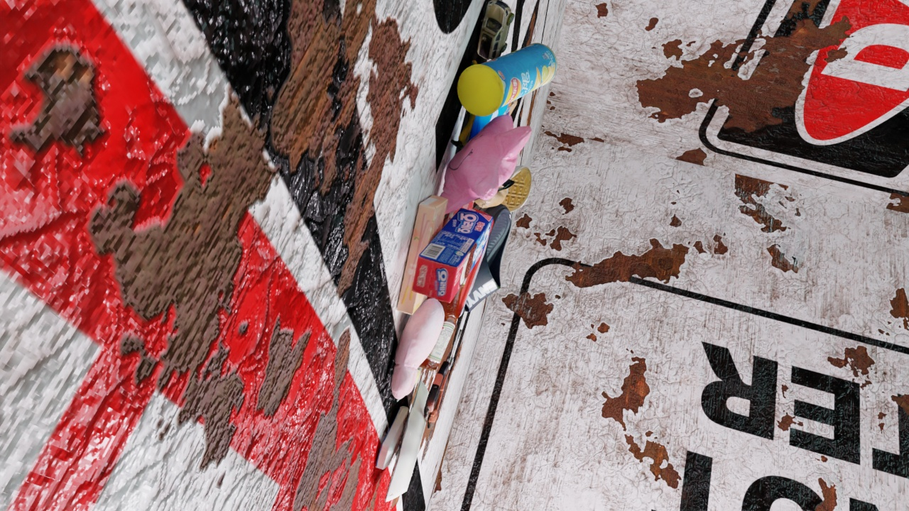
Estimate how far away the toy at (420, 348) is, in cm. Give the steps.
Edges: (434, 298), (394, 398)
True size parallel to the image plane ≈ 16.4 cm
Size in the image = √((434 − 394)² + (398 − 298)²) = 108 px
Focal length ≈ 650 px
Depth = focal length × true size ÷ size in the image = 650 × 16.4 ÷ 108 = 98.7 cm
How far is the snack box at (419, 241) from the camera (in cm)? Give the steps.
Edges: (434, 195), (408, 314)
True size parallel to the image plane ≈ 17.1 cm
Size in the image = √((434 − 408)² + (314 − 195)²) = 122 px
Depth = focal length × true size ÷ size in the image = 650 × 17.1 ÷ 122 = 91.1 cm
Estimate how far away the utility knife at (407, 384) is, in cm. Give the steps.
Edges: (399, 365), (399, 399)
True size parallel to the image plane ≈ 6.2 cm
Size in the image = 399 − 365 = 34 px
Depth = focal length × true size ÷ size in the image = 650 × 6.2 ÷ 34 = 118.5 cm
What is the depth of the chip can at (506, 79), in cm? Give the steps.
Edges: (459, 100), (552, 50)
True size parallel to the image plane ≈ 15.8 cm
Size in the image = √((552 − 459)² + (100 − 50)²) = 106 px
Depth = focal length × true size ÷ size in the image = 650 × 15.8 ÷ 106 = 96.9 cm
